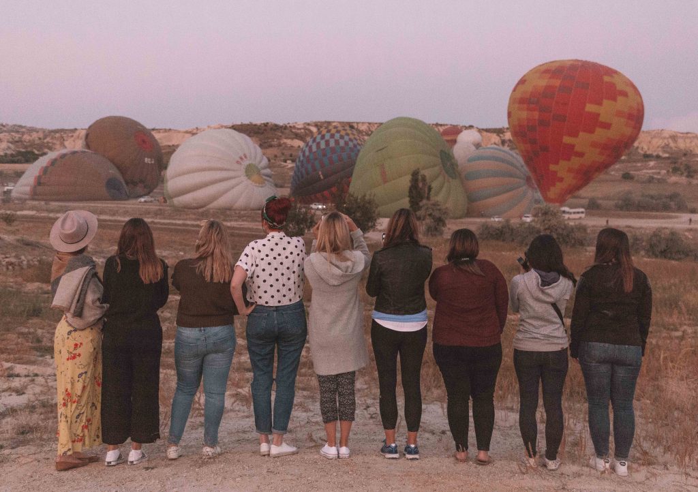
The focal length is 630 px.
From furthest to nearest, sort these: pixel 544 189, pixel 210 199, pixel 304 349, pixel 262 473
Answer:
1. pixel 210 199
2. pixel 544 189
3. pixel 304 349
4. pixel 262 473

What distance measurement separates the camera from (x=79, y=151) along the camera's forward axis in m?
41.2

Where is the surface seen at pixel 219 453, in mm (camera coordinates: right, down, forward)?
(-910, 1455, 4406)

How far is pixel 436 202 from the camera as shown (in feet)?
98.9

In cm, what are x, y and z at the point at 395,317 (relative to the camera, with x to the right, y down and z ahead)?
(31, 48, 423)

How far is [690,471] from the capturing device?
434cm

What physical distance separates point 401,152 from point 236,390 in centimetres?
2679

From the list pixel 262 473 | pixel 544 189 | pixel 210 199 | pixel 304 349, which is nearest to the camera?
pixel 262 473

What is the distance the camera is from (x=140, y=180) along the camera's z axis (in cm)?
4519

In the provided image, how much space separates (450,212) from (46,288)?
2316 centimetres

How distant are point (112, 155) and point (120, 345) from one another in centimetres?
4278

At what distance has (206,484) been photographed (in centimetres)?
383

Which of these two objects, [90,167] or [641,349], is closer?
[641,349]

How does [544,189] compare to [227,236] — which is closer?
[227,236]

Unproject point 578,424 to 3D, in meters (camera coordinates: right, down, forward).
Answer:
(2.01, 1.56, 5.50)

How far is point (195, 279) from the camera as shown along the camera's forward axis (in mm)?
4164

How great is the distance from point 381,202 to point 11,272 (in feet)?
69.0

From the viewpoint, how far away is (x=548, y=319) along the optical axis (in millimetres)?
4172

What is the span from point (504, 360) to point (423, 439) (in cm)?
282

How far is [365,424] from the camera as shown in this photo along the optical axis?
18.0 feet

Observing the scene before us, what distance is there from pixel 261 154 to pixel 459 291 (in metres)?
36.6

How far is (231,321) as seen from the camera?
168 inches

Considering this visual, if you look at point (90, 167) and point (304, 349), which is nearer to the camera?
point (304, 349)
